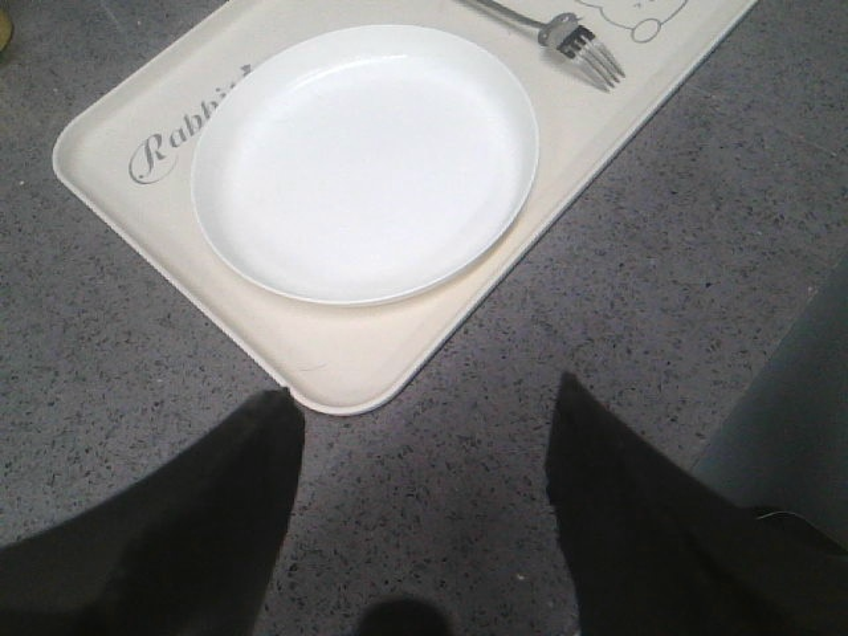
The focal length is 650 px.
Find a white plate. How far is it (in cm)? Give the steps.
Location: (366, 164)
Edges: (194, 164), (535, 164)
Size in the image = 535 - 194 = 341 px
Actual size: about 18.4 cm
Depth = focal length * actual size / size in the image = 650 * 18.4 / 341 = 35.1 cm
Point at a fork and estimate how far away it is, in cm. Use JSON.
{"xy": [563, 36], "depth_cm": 37.7}
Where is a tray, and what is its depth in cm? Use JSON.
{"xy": [342, 358], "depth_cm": 30.9}
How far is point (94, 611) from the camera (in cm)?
6.1
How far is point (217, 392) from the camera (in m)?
0.311
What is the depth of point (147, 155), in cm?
38.7
